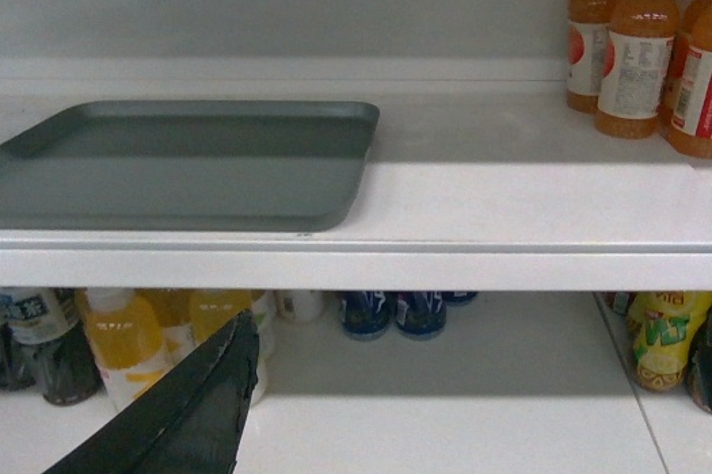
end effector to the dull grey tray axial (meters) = 0.333
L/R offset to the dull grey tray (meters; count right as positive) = -0.122
